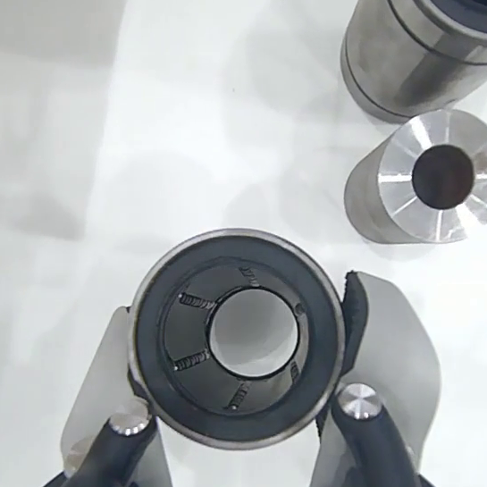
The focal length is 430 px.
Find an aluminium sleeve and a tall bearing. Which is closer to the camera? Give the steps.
Aluminium sleeve: at (429, 188), depth ≈ 12.1 cm
Tall bearing: at (457, 0), depth ≈ 9.4 cm
Depths: 9.4 < 12.1
Closer: tall bearing
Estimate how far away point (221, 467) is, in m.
0.187
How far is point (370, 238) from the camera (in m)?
0.168
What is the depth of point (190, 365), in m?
0.110
